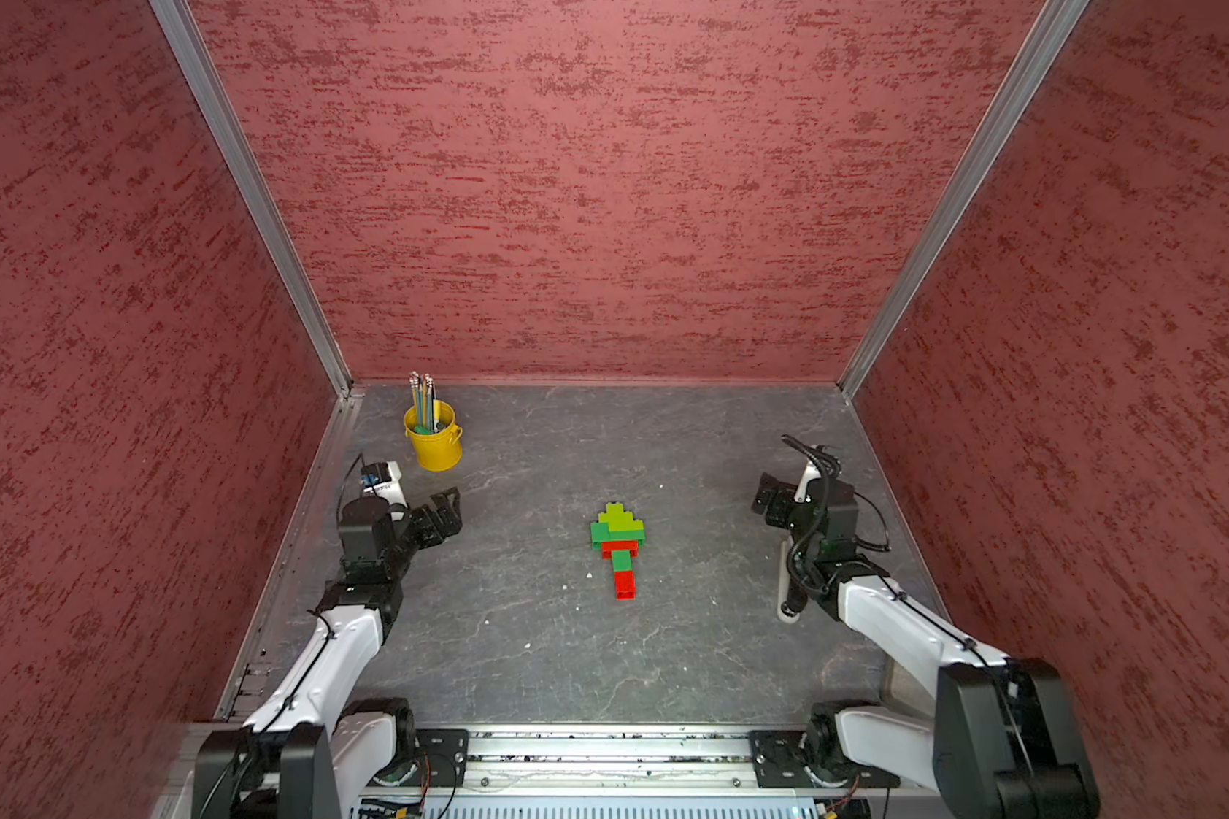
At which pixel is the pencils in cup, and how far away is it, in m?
(424, 402), 1.003 m
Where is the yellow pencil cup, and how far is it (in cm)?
(438, 442), 101.4 cm
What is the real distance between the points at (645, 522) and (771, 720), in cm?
37.0
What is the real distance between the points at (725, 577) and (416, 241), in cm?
83.2
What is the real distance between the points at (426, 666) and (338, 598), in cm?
28.9
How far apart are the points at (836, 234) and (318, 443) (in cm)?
114.6
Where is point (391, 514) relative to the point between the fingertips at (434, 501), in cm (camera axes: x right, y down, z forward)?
-0.8, -0.5, -18.3
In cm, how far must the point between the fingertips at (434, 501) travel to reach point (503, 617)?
22.8
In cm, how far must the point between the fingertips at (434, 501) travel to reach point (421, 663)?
25.7
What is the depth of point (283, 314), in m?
1.03
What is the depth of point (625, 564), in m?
0.92
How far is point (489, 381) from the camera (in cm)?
126.2
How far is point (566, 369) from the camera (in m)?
1.24
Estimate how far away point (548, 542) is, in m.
0.98
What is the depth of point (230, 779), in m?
0.40
